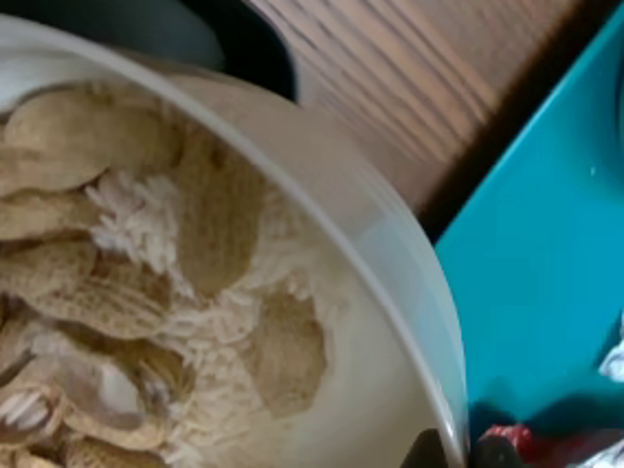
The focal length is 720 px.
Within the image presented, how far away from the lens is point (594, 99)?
0.875 feet

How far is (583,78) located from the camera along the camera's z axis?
260 mm

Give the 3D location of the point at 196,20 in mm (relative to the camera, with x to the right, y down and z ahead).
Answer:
(-31, -60, 209)

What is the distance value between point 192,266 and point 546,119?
0.517 ft

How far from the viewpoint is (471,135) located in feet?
0.85

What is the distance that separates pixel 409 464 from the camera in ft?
0.27

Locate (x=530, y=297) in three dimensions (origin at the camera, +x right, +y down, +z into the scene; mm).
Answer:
(94, 28, 297)

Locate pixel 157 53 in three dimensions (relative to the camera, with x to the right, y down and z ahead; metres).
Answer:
(-0.042, -0.051, 0.211)

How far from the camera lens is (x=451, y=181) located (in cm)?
26.6

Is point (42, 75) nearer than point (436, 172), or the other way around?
point (42, 75)

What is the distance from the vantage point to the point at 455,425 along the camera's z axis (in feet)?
0.27

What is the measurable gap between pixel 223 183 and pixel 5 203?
4.0cm

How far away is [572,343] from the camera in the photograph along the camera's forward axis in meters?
0.32

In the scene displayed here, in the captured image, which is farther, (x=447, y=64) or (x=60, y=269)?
(x=447, y=64)

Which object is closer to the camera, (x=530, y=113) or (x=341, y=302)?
(x=341, y=302)

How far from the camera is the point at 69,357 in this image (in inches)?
6.01

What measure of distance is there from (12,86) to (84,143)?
15 millimetres

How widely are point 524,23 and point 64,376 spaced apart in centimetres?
18.7

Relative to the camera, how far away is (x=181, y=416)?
0.15 m

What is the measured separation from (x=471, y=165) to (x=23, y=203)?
16.8cm

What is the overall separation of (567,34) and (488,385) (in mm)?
154
